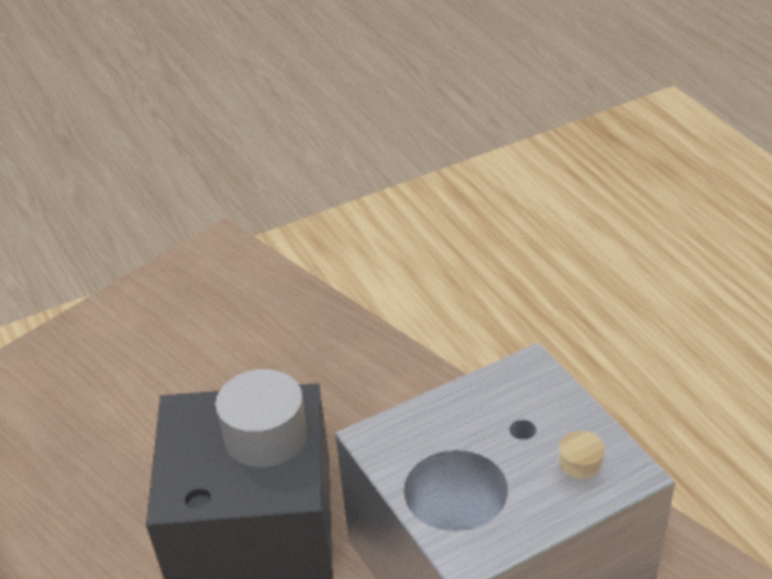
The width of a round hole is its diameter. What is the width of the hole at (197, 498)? 10 millimetres
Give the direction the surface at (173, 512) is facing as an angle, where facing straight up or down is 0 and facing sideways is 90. 2 deg
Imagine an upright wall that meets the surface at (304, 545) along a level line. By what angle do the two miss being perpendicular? 90 deg
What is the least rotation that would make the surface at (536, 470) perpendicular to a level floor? 90 deg
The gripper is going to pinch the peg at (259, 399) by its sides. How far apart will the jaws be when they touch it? 33 millimetres
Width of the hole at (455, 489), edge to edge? 37 millimetres
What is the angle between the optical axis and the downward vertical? 49 deg
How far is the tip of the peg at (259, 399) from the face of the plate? 21 millimetres
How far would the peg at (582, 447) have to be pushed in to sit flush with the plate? 7 millimetres
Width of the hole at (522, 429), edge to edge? 10 millimetres
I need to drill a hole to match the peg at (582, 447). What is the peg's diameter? 16 millimetres
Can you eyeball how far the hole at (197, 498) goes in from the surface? 4 millimetres
